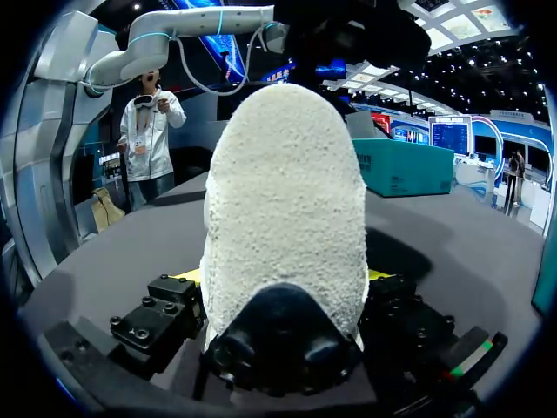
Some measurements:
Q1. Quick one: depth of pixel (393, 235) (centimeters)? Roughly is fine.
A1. 23 cm

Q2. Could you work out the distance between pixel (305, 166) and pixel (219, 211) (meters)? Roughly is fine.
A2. 0.04 m

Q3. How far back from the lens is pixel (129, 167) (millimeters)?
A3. 1002 mm

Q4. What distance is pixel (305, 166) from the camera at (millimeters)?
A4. 66 mm

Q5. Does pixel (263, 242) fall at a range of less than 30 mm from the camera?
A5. No

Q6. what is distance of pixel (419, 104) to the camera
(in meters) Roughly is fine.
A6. 5.18 m

